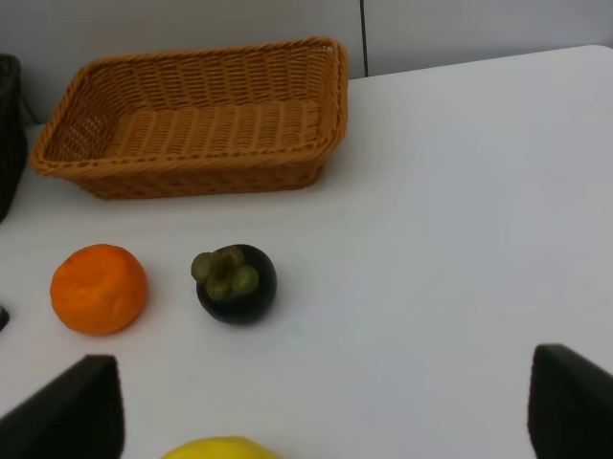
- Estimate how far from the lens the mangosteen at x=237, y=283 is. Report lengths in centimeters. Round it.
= 42
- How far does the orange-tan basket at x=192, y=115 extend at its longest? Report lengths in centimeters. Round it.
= 29
